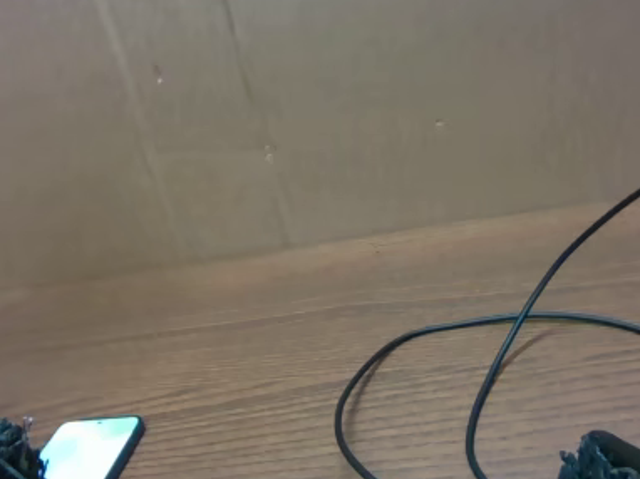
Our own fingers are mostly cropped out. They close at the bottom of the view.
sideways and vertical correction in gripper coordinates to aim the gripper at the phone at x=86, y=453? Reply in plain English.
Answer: To center the phone at x=86, y=453 on the tool axis, the gripper moves 6.5 in left and 8.6 in down.
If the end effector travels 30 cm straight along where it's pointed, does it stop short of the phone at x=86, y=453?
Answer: nope
